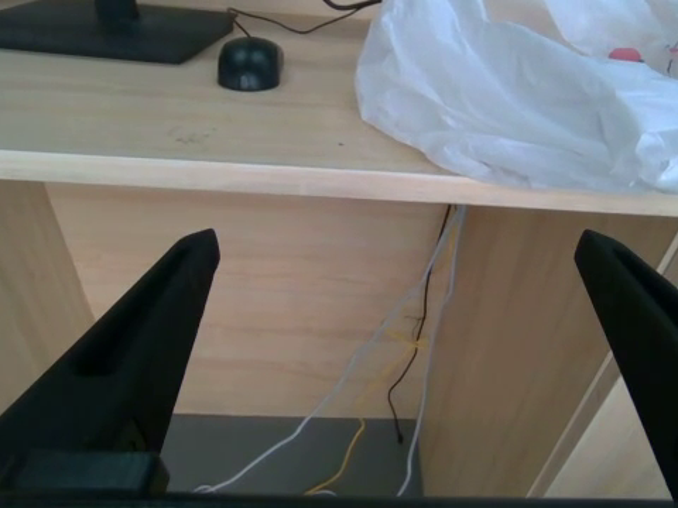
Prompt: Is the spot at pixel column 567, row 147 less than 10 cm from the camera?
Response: nope

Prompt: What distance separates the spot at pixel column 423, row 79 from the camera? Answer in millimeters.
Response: 273 mm

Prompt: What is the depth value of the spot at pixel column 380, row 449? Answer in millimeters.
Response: 1061 mm

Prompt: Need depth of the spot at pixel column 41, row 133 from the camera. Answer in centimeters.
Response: 28.8 cm

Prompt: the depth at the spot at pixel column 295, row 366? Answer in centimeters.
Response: 103.3 cm

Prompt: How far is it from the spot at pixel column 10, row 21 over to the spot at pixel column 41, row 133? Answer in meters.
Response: 0.267 m

